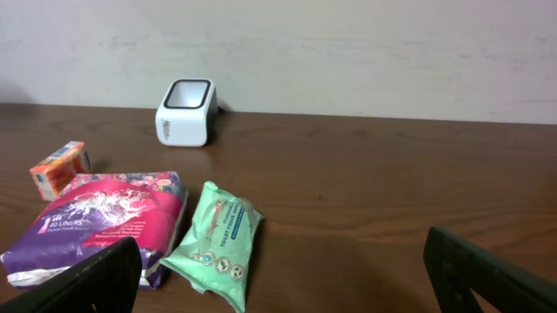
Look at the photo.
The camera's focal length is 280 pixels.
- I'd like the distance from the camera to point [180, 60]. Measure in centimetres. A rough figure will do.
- 57 centimetres.
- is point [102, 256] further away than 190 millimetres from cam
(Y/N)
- N.
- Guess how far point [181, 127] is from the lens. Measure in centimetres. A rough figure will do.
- 47 centimetres.
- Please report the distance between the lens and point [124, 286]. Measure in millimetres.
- 86 millimetres.
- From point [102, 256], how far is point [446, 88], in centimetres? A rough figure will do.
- 60 centimetres.
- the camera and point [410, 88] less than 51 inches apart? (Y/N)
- Y.
